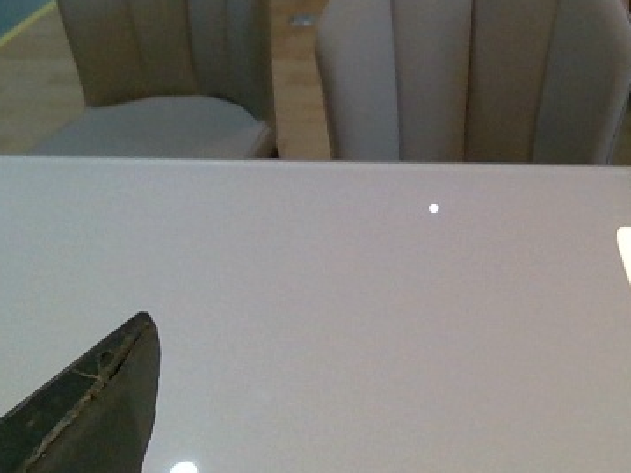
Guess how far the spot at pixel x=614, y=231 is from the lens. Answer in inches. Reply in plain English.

The z-distance from the camera to the spot at pixel x=614, y=231 is 27.0 inches.

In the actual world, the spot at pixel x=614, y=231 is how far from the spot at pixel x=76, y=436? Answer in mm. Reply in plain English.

The straight-line distance between the spot at pixel x=614, y=231 and the spot at pixel x=76, y=436 is 689 millimetres.

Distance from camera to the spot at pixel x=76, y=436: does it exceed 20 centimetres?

No.

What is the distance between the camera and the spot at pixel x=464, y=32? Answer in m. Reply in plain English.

The distance from the camera to the spot at pixel x=464, y=32 is 1.001 metres.

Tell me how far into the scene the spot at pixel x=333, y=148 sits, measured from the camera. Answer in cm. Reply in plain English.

The camera sees the spot at pixel x=333, y=148 at a depth of 105.3 centimetres.

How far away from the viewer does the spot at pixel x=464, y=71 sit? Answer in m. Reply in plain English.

The camera sees the spot at pixel x=464, y=71 at a depth of 1.023 metres.

